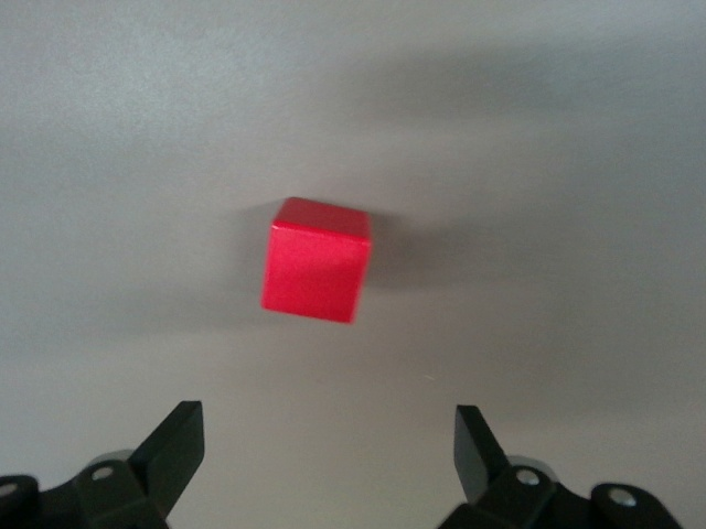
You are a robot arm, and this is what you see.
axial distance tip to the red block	5.6 centimeters
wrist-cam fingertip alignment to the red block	left 0.8 centimeters / up 7.1 centimeters
